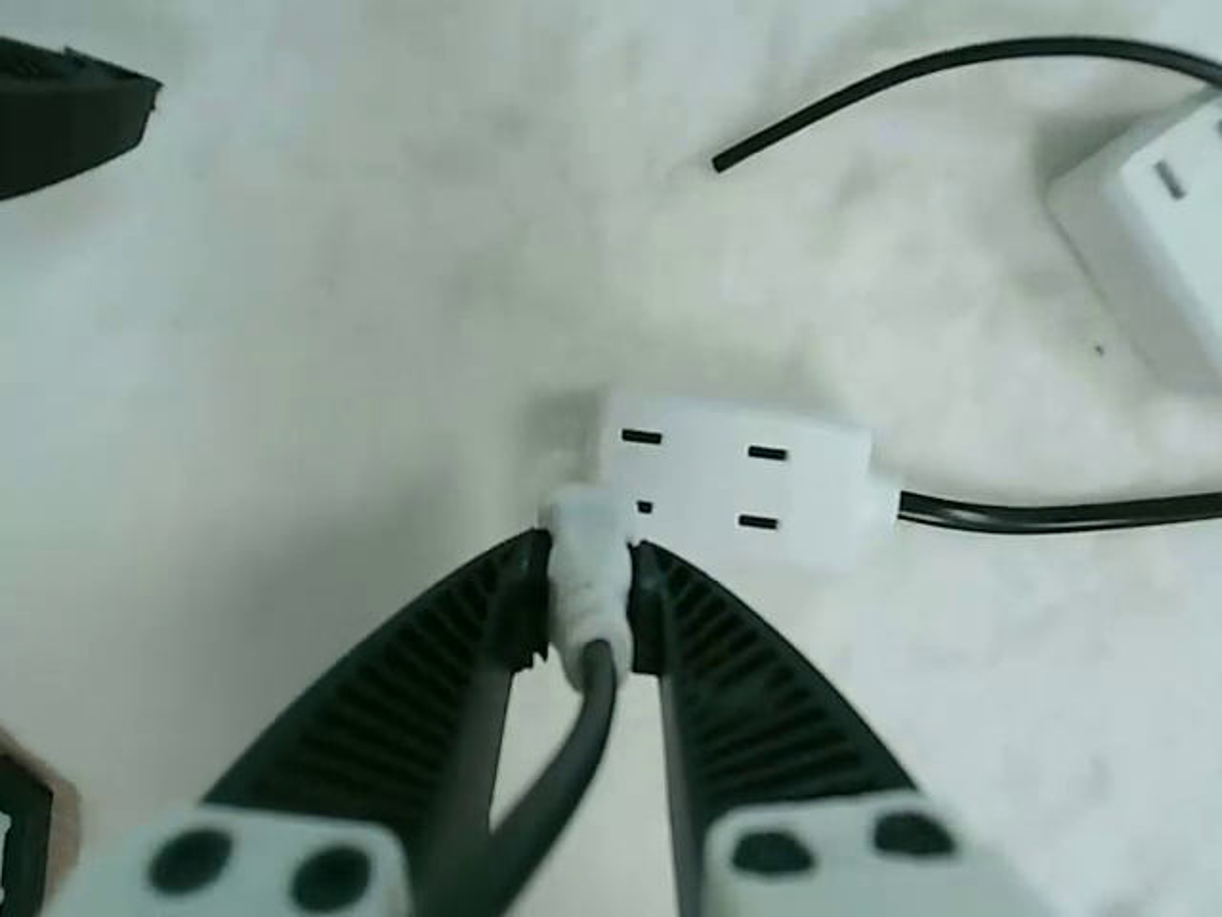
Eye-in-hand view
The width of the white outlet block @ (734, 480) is 3cm.
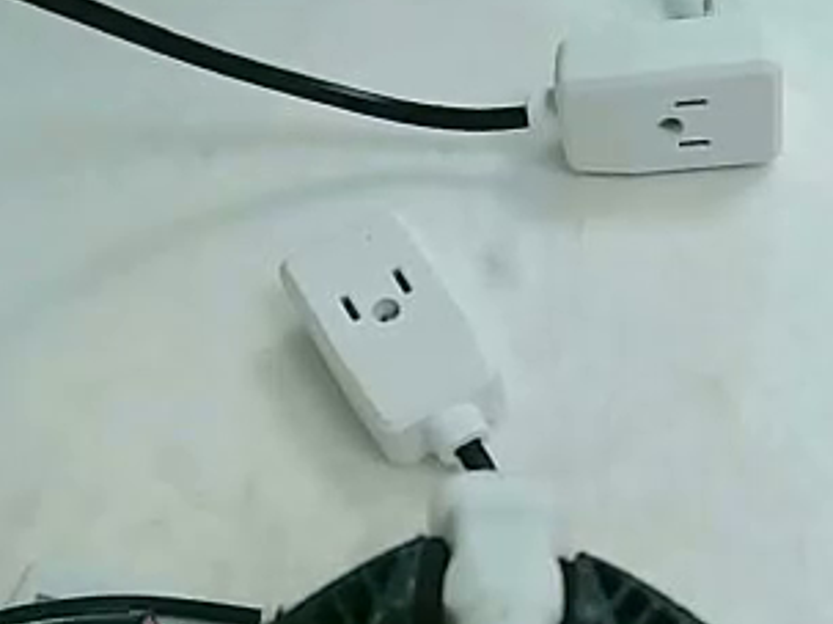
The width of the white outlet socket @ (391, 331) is 3cm.
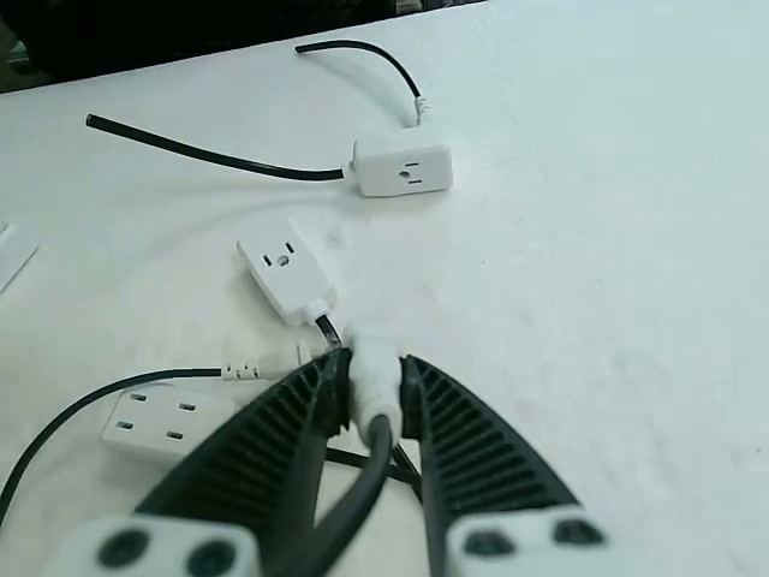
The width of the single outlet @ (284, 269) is 3cm.
